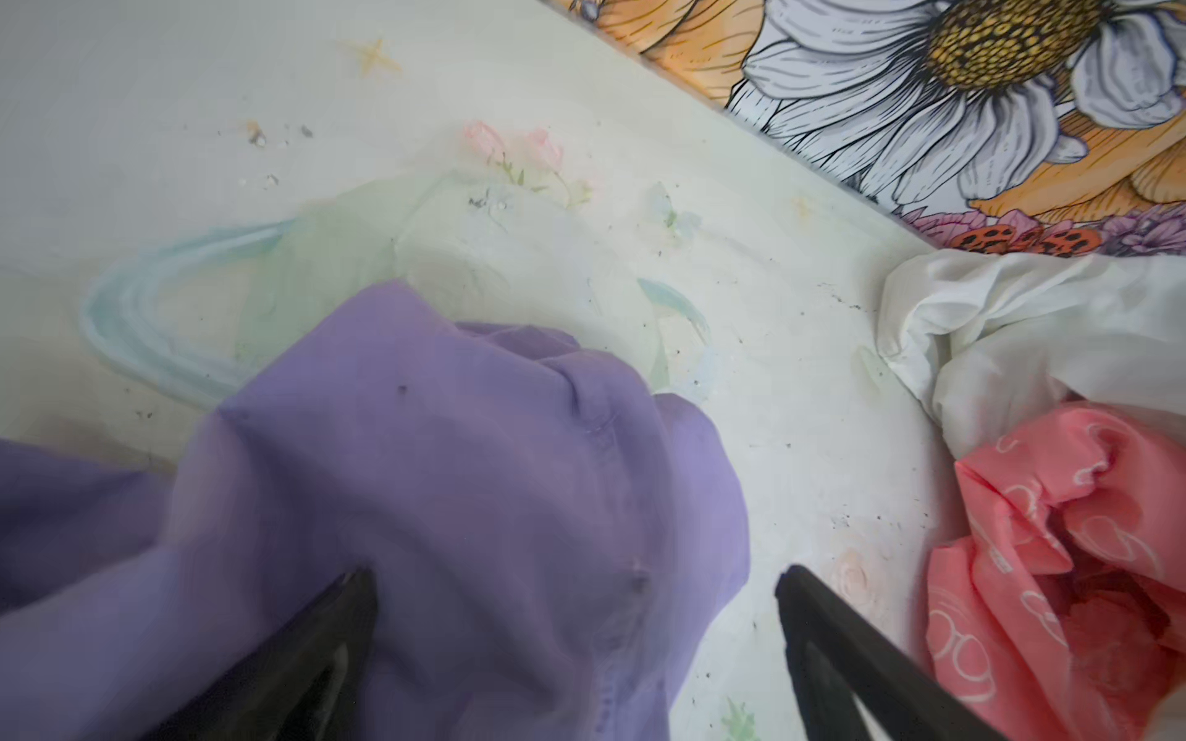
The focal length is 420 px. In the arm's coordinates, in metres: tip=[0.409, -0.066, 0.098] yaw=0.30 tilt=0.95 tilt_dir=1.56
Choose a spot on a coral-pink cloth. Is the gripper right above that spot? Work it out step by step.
Coral-pink cloth: at (1056, 623)
Spot straight below the gripper: (488, 579)
Error right in the picture ≈ 0.300 m
Error up in the picture ≈ -0.025 m
Picture right, in the arm's axes = (cos(yaw), sin(yaw)) = (cos(0.30), sin(0.30)) = (0.955, 0.296)
Picture up, in the arm's axes = (-sin(yaw), cos(yaw)) = (-0.296, 0.955)
Move = error right × picture right + error up × picture up = 0.300 × (0.955, 0.296) + (-0.025) × (-0.296, 0.955) = (0.294, 0.065) m
Goal = tip + move = (0.409, -0.066) + (0.294, 0.065) = (0.703, -0.001) m
Length of the move = √(0.294² + 0.065²) = 0.301 m
Lined up (within 0.02 m)? 0.301 ≥ 0.02, so no
